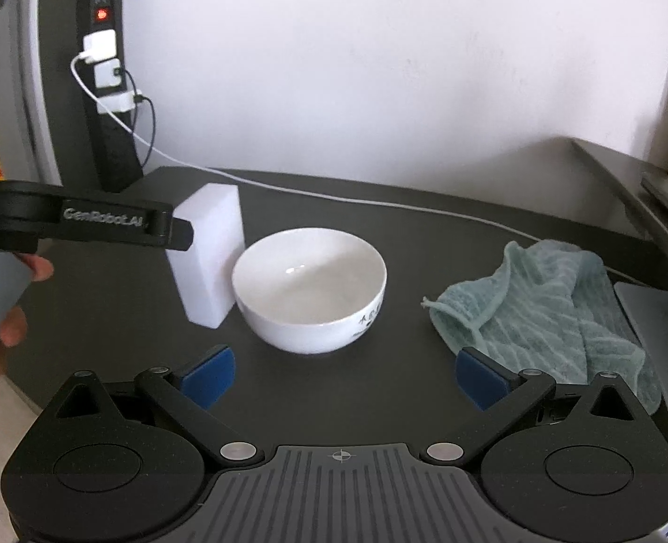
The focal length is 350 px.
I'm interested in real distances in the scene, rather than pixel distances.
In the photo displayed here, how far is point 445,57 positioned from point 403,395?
417 mm

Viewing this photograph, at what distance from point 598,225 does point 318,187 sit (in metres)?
0.456

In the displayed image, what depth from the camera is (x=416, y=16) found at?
0.361 metres

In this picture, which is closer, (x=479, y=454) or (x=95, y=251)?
(x=479, y=454)

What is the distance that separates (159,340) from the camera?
0.273 metres

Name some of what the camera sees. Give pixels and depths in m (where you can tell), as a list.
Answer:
- white bowl [311,290]: 0.300 m
- white sponge block [209,255]: 0.250 m
- crumpled green cloth [539,302]: 0.286 m
- raised shelf [643,198]

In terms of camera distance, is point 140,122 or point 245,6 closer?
point 245,6

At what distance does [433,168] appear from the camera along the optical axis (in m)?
0.480

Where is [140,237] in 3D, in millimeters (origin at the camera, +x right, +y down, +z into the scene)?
(-74, -13, 117)

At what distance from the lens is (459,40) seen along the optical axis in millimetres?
363

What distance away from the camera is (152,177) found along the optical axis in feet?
1.967

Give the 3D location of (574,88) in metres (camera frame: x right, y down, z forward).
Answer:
(0.326, -0.254, 0.341)

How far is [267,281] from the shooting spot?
0.945 ft

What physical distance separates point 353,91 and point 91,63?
0.431 m

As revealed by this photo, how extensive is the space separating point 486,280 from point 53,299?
48.6cm

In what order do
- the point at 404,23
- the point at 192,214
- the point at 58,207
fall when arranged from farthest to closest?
1. the point at 404,23
2. the point at 192,214
3. the point at 58,207

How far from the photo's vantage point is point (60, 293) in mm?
325

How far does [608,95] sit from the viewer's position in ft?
1.062
